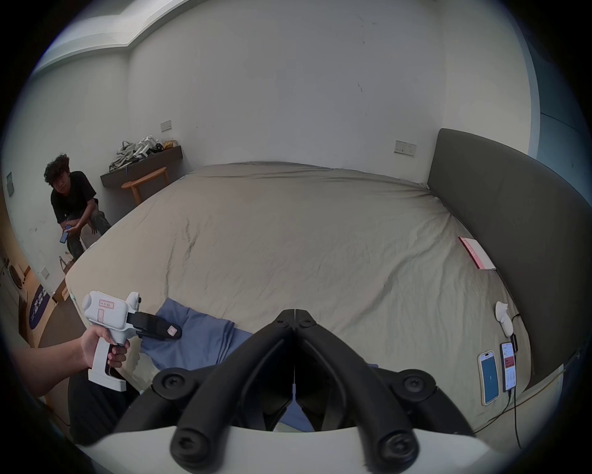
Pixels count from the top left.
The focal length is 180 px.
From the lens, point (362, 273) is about 458 mm away.
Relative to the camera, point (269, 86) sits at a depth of 964 mm.
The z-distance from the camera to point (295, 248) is 540 mm.
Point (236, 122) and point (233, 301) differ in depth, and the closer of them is point (233, 301).
